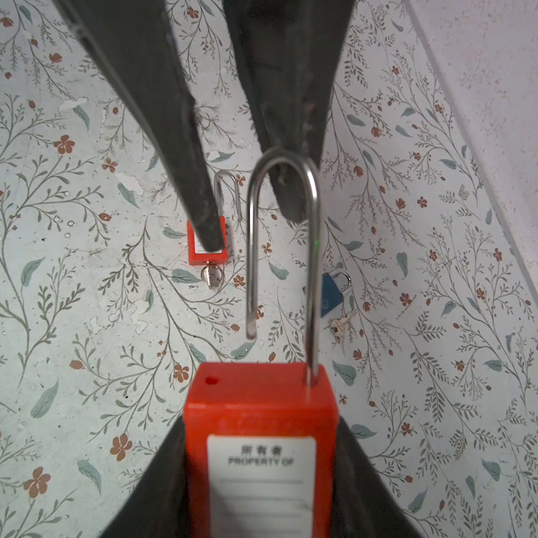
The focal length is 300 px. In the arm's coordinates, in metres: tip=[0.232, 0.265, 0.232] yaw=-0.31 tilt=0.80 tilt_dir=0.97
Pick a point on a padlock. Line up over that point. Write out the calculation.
Padlock: pixel (261, 419)
Where the gripper would land: (258, 432)
Gap right in the image ≈ -0.007 m
Gap up in the image ≈ 0.007 m
Image right, in the arm's axes = (cos(yaw), sin(yaw)) = (cos(-0.31), sin(-0.31)) = (0.952, -0.305)
Image up, in the arm's axes = (-sin(yaw), cos(yaw)) = (0.305, 0.952)
Move = gap right * image right + gap up * image up = -0.007 * (0.952, -0.305) + 0.007 * (0.305, 0.952) = (-0.005, 0.009) m
Target = tip + move = (0.232, 0.265) + (-0.005, 0.009) = (0.227, 0.274) m
Length of the move = sqrt((-0.005)^2 + 0.009^2) = 0.010 m
Lined up before the move (within 0.02 m)? 0.010 < 0.02, so yes
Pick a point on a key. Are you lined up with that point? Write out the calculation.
Key: pixel (211, 275)
Where the gripper would land: (258, 432)
Gap right in the image ≈ 0.012 m (as if seen from straight overhead; perspective puts the point's pixel left of the landing spot)
Gap up in the image ≈ 0.099 m
Image right, in the arm's axes = (cos(yaw), sin(yaw)) = (cos(-0.31), sin(-0.31)) = (0.952, -0.305)
Image up, in the arm's axes = (-sin(yaw), cos(yaw)) = (0.305, 0.952)
Move = gap right * image right + gap up * image up = 0.012 * (0.952, -0.305) + 0.099 * (0.305, 0.952) = (0.042, 0.091) m
Target = tip + move = (0.232, 0.265) + (0.042, 0.091) = (0.274, 0.356) m
Length of the move = sqrt(0.042^2 + 0.091^2) = 0.100 m
Lined up (within 0.02 m)? 0.100 >= 0.02, so no
